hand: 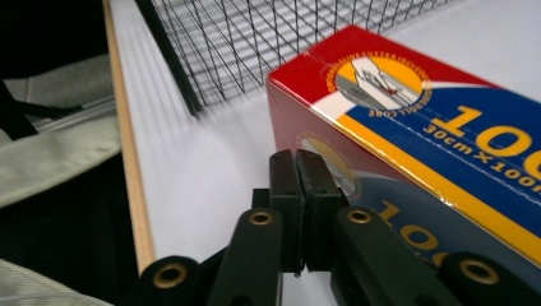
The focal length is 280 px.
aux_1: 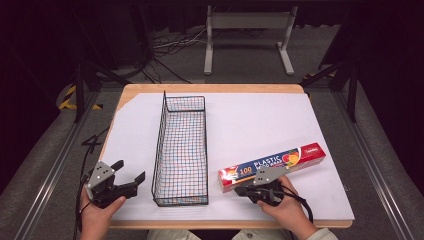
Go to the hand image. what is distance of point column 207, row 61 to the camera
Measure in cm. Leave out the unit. 21.0
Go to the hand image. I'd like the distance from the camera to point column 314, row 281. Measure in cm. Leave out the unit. 11.8
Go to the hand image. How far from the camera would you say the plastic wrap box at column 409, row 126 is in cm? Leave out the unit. 9.1
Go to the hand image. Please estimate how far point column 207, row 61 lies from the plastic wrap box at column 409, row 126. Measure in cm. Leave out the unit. 16.3
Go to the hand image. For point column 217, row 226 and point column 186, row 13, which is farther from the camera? point column 186, row 13
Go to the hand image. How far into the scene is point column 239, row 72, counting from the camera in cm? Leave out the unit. 19.8
